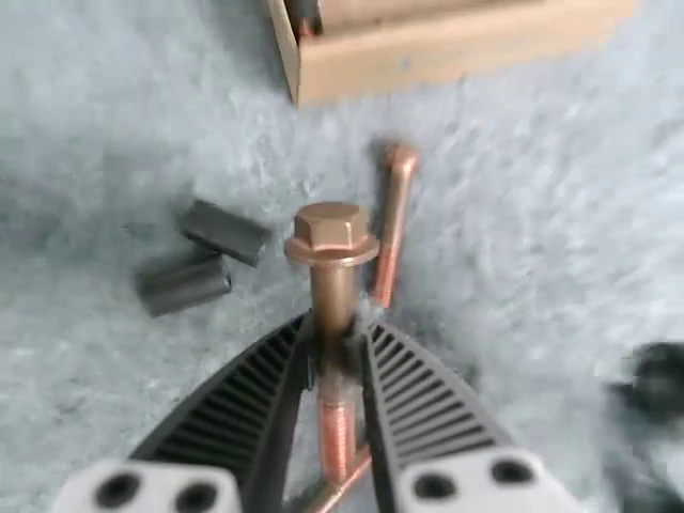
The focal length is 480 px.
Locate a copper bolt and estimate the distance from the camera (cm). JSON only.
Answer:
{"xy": [332, 241], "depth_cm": 11.2}

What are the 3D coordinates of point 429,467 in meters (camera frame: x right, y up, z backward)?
(0.013, -0.031, -0.072)

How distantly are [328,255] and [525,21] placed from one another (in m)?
0.141

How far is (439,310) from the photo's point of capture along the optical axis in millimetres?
223

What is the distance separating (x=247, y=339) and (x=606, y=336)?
170mm

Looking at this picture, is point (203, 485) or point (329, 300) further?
point (329, 300)

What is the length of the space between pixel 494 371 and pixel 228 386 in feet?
0.520

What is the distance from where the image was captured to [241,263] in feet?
0.693

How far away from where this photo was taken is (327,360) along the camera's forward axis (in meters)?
0.127

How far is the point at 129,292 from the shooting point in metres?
0.204

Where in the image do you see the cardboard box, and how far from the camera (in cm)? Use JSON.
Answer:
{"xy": [449, 55], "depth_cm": 19.8}

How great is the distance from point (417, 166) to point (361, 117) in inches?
1.36

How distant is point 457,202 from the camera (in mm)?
229

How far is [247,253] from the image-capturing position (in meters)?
0.197

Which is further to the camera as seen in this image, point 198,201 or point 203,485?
point 198,201

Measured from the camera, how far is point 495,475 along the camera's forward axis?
0.241 feet

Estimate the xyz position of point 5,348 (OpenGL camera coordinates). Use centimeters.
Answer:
(-13.6, -3.7, -19.6)

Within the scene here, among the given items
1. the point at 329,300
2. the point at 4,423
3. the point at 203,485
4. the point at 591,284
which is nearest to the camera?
the point at 203,485

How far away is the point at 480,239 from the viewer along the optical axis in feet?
0.750
